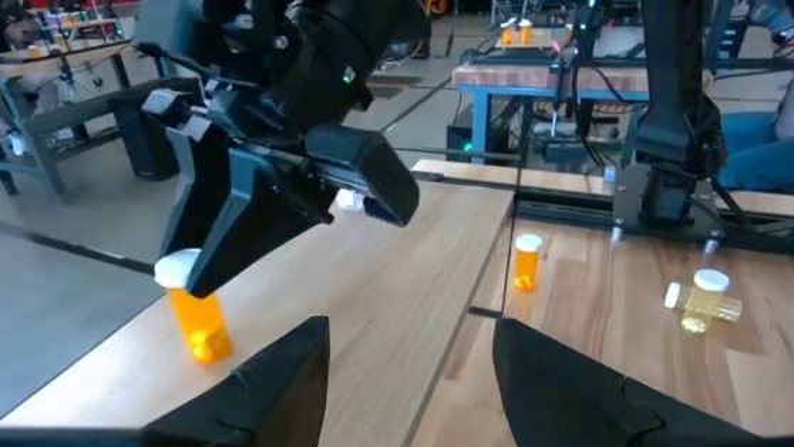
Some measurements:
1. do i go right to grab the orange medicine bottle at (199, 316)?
no
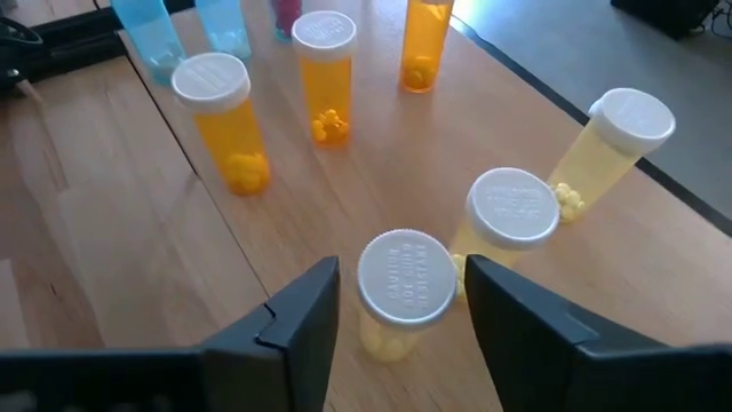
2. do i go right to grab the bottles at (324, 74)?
no
